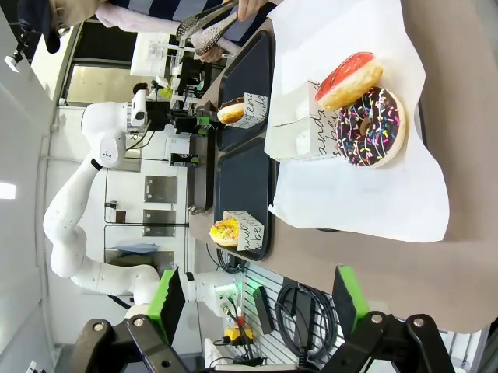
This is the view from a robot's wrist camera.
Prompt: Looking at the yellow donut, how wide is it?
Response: 5.8 cm

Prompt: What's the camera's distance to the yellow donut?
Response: 59.6 cm

